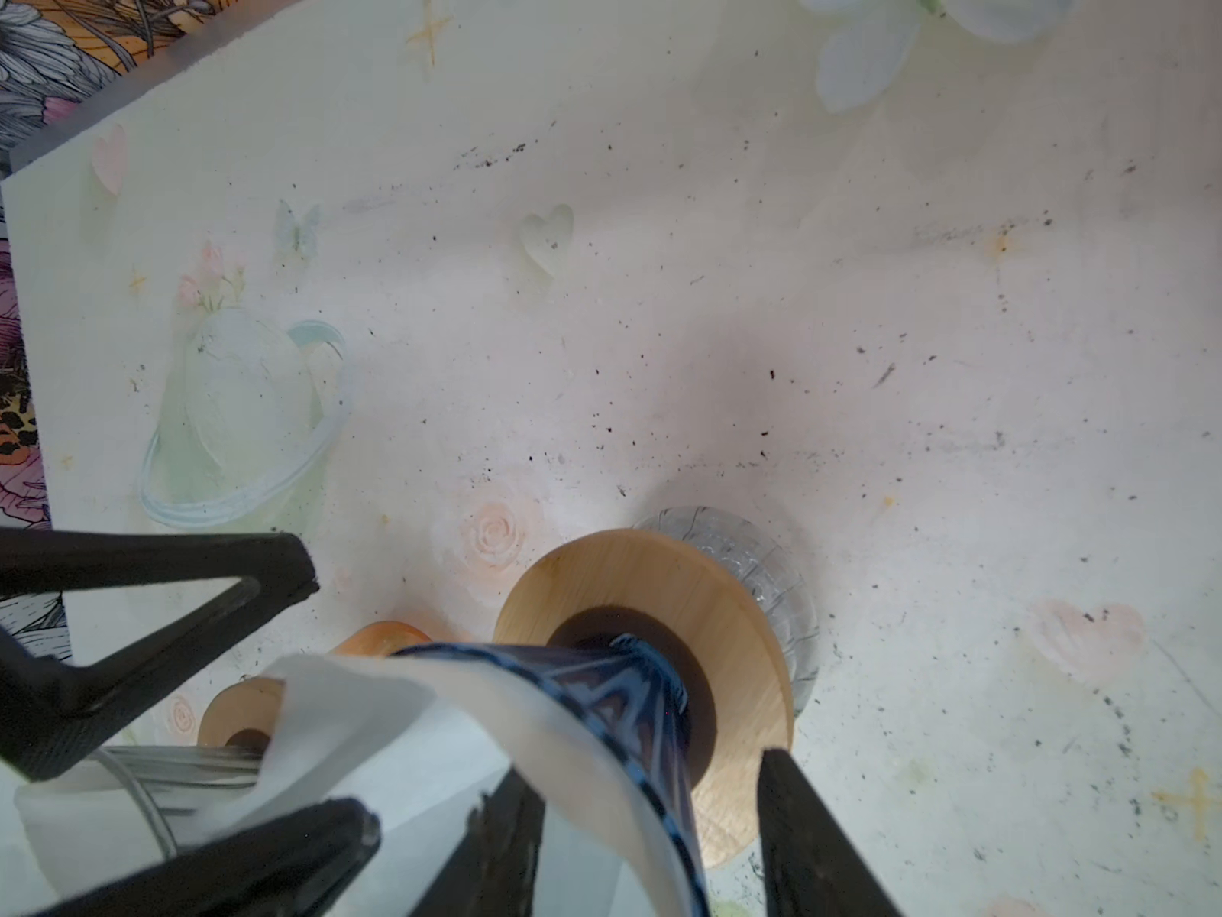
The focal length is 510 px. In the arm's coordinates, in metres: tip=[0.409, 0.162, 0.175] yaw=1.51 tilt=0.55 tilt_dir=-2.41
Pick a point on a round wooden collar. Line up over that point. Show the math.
Round wooden collar: pixel (628, 568)
Spot straight below the gripper: (722, 660)
Error right in the picture ~ -0.029 m
Error up in the picture ~ 0.022 m
Picture right, in the arm's axes = (cos(yaw), sin(yaw)) = (cos(1.51), sin(1.51)) = (0.061, 0.998)
Picture up, in the arm's axes = (-sin(yaw), cos(yaw)) = (-0.998, 0.061)
Move = error right * picture right + error up * picture up = -0.029 * (0.061, 0.998) + 0.022 * (-0.998, 0.061) = (-0.024, -0.028) m
New position = tip + move = (0.409, 0.162) + (-0.024, -0.028) = (0.385, 0.134) m
Distance to move = sqrt((-0.024)**2 + (-0.028)**2) = 0.037 m
Lined up before moving (within 0.02 m)? 0.037 >= 0.02, so no
